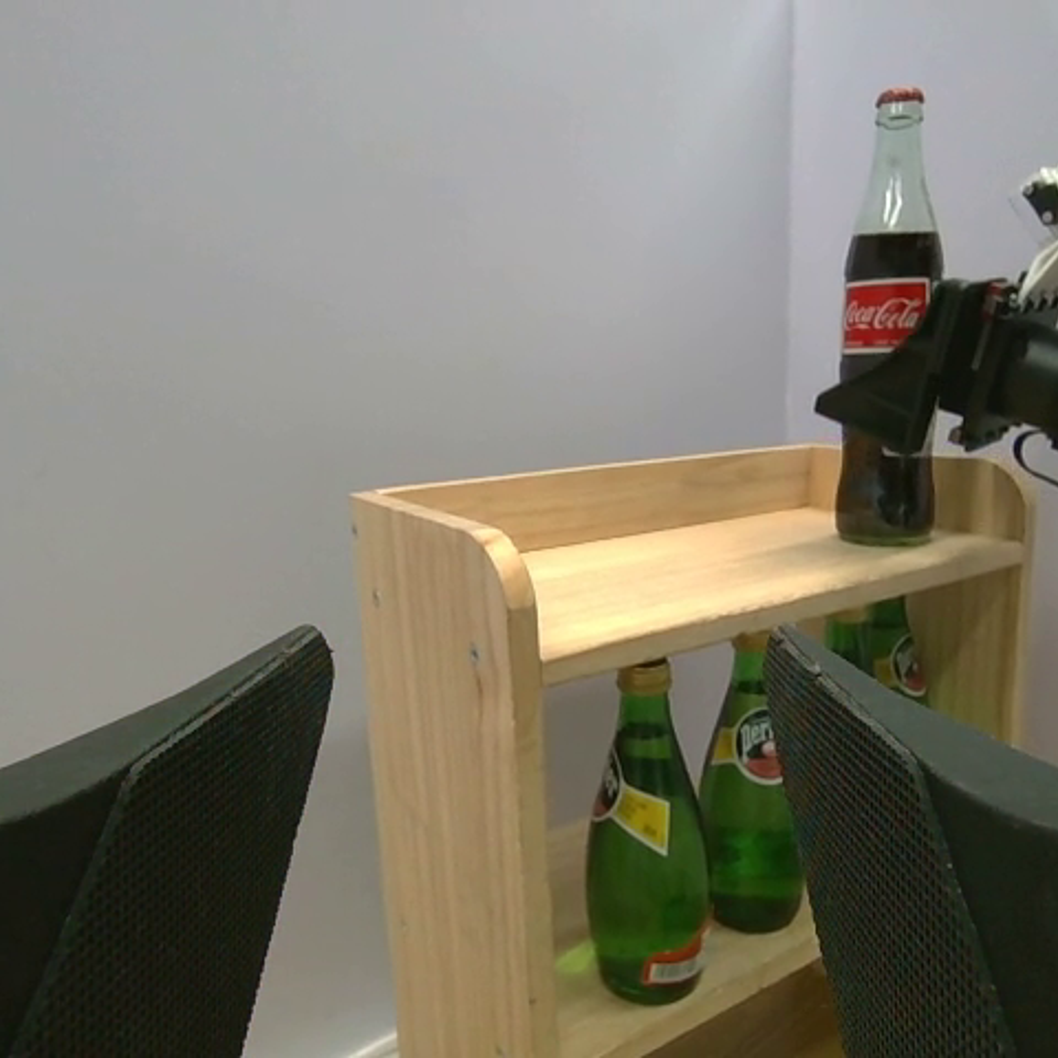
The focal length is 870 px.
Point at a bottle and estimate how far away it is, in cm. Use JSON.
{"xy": [649, 876], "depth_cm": 44.2}
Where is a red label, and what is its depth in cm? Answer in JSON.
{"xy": [884, 309], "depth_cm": 53.7}
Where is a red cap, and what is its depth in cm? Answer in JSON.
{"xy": [904, 93], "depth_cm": 53.0}
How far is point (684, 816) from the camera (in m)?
0.450
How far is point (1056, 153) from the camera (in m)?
0.691
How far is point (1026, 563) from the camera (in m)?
0.577
